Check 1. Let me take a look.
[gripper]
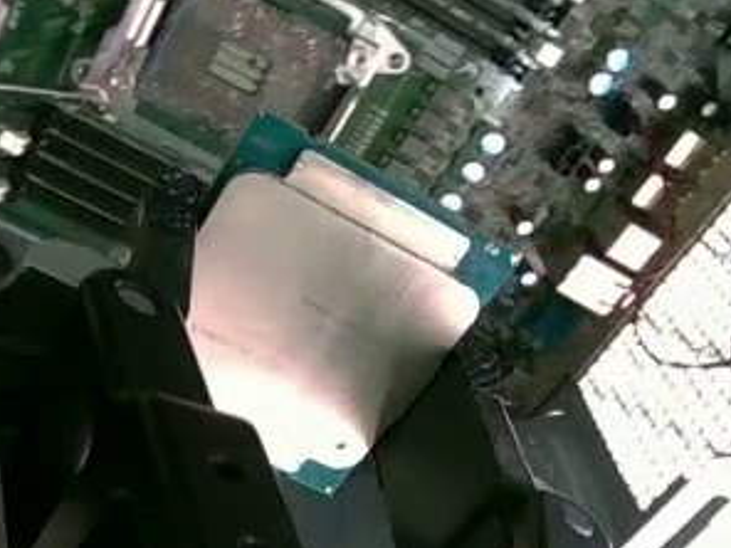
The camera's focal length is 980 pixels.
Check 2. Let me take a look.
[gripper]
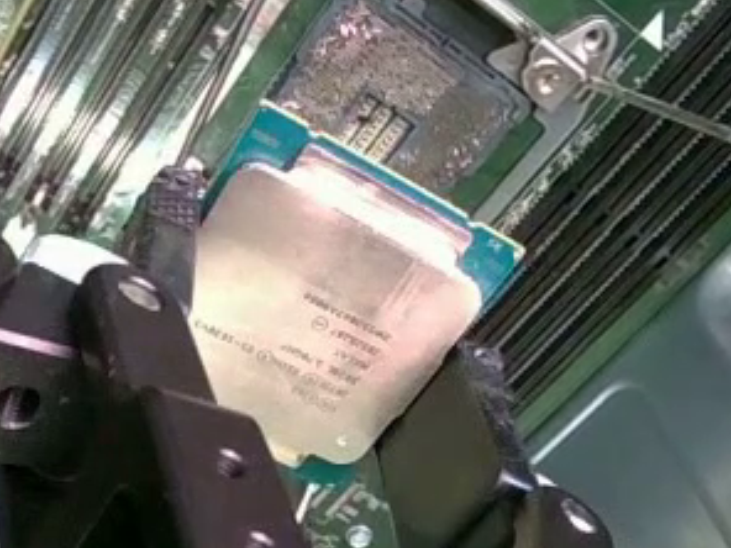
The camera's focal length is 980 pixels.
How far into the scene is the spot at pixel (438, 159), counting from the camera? Looks like 23.8 cm.
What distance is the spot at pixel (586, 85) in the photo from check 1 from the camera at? Estimated at 36.6 cm.
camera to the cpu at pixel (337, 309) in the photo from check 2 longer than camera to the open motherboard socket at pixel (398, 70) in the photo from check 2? no
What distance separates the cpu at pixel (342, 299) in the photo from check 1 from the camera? The camera is 14.4 cm from the cpu at pixel (342, 299) in the photo from check 1.
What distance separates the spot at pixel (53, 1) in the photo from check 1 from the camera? Depth: 33.3 cm.
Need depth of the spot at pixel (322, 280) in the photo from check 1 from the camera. It's roughly 14.2 cm from the lens.
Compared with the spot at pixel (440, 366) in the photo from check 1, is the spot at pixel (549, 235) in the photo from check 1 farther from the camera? yes
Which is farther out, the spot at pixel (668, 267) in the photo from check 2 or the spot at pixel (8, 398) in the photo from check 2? Farther: the spot at pixel (668, 267) in the photo from check 2
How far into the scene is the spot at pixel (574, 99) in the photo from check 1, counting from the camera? Depth: 36.8 cm.
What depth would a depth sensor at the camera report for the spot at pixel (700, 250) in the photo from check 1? 35.3 cm.
